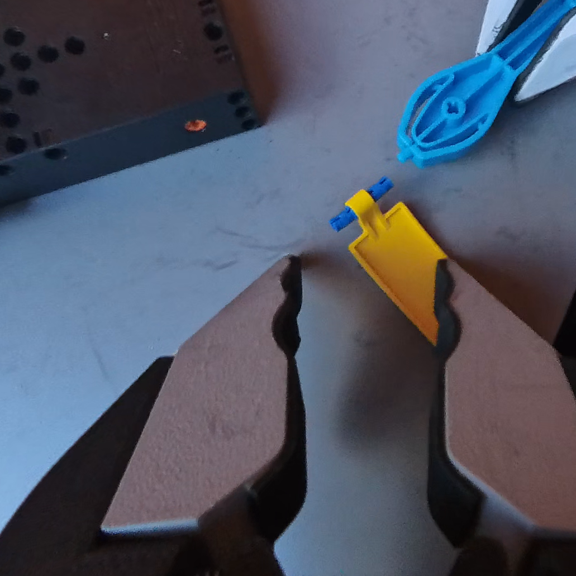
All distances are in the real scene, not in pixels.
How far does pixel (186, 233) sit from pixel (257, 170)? Approximately 33 millimeters
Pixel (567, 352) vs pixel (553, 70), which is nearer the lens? Pixel (553, 70)
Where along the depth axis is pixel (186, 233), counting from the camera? Approximately 165 millimeters
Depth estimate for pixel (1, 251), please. Approximately 174 millimeters
